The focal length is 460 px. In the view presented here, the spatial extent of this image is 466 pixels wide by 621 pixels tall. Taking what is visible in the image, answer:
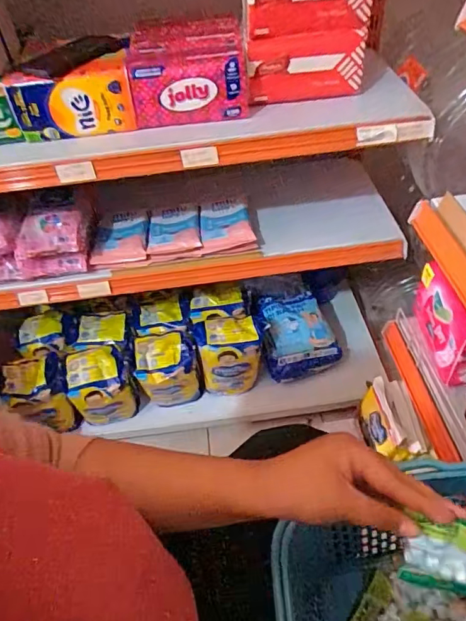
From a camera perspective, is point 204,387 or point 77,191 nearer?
point 77,191

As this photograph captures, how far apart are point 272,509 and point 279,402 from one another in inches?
32.42

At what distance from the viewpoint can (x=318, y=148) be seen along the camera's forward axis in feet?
2.46

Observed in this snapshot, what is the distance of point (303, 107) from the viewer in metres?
0.82

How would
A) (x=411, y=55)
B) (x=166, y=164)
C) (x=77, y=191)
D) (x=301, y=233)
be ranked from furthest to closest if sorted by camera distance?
(x=301, y=233) > (x=77, y=191) > (x=411, y=55) > (x=166, y=164)

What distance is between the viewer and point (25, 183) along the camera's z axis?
2.481ft

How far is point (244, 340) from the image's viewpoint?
1.02 m

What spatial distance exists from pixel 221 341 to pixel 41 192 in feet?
1.65

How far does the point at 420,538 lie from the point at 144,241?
74.5 cm

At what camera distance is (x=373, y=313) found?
1.28 m

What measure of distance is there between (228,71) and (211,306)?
1.737ft

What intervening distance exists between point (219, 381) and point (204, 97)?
2.075 feet

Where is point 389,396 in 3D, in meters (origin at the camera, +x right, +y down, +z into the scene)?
(0.326, 0.179, 0.949)

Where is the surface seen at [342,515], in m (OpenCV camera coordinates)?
(0.083, 0.156, 0.344)

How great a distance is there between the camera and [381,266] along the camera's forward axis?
3.914 ft

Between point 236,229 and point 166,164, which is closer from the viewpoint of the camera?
point 166,164

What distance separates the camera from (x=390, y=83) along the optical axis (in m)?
0.80

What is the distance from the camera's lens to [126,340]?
1.09 metres

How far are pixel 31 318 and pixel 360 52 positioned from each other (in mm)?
919

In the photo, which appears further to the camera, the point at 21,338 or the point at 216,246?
the point at 21,338

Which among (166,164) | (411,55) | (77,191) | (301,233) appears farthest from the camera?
(301,233)

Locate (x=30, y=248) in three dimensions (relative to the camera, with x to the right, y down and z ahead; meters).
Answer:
(-0.382, -0.116, 0.861)

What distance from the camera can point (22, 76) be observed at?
0.74 m
